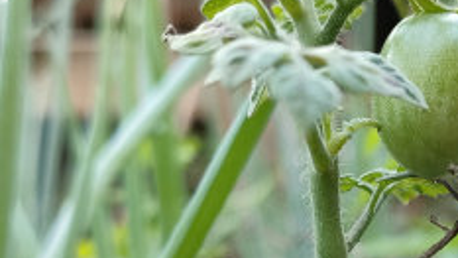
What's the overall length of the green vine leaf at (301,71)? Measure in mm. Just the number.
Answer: 49
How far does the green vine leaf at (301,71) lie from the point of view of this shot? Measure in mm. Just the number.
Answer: 260
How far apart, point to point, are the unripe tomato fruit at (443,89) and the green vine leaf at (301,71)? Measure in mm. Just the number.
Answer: 47
